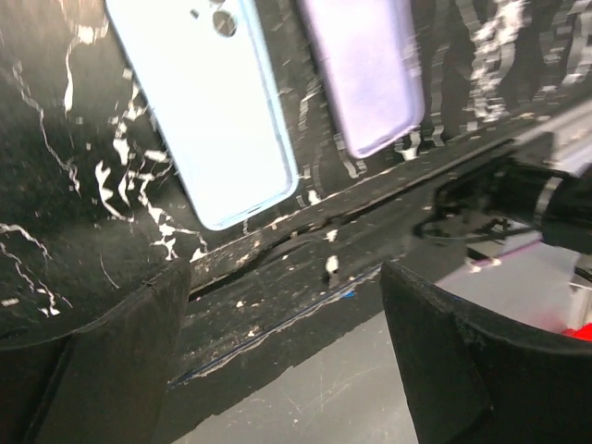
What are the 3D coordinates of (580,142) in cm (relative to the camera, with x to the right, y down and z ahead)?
(38.6, -10.9, 47.4)

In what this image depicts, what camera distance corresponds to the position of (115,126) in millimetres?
206

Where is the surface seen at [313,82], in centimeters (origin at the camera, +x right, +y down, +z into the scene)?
(1.7, -10.1, 25.7)

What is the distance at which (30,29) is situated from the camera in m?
0.174

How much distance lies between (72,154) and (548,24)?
0.446 meters

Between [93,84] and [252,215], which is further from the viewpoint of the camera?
[252,215]

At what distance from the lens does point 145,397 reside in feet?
0.349

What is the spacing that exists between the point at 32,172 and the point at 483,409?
0.226 metres

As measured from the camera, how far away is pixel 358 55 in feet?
0.867

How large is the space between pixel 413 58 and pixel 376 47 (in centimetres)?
4.4

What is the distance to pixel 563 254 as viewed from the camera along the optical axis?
0.565m

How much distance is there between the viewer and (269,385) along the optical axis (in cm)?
33.8

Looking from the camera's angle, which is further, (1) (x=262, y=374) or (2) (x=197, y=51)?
(1) (x=262, y=374)

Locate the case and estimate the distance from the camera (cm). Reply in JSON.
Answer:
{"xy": [199, 111], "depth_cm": 22.4}

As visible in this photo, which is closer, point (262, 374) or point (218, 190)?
point (218, 190)

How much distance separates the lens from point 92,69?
192mm

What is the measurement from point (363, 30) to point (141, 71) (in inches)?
6.24

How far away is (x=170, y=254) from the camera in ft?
0.815
